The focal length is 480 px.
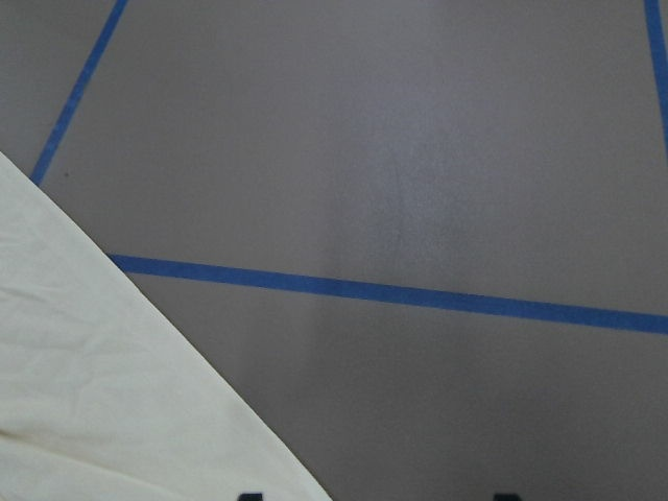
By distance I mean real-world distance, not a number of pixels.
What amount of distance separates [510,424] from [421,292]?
0.256 feet

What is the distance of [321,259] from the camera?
0.28 metres

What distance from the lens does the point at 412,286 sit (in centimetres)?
26.6

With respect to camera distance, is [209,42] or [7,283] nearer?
[7,283]

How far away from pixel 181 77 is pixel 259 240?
0.15 m

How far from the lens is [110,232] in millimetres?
296

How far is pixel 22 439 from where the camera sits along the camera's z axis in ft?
0.81

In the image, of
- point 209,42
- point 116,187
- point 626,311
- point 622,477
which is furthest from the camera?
point 209,42

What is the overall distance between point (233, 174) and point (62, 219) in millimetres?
111

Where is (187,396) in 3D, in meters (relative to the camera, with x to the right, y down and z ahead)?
(-0.076, 0.076, 0.249)

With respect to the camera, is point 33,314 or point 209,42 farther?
point 209,42

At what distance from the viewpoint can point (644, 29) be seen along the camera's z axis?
32.7 cm

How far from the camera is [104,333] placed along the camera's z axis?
0.877ft

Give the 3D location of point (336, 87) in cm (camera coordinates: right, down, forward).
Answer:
(0.1, -11.0, 32.9)

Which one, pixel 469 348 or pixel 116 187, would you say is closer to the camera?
pixel 469 348

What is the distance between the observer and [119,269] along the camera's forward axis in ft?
0.93

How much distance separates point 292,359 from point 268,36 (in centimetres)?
23.9

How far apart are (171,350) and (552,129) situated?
0.26 m

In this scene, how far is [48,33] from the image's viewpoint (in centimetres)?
37.6

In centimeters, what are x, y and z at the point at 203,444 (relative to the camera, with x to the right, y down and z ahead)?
(-6.5, 9.7, 23.9)

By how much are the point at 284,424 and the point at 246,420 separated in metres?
0.02

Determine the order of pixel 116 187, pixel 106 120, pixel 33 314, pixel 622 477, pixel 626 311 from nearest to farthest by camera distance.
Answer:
pixel 622 477 → pixel 626 311 → pixel 33 314 → pixel 116 187 → pixel 106 120

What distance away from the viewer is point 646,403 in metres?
0.23
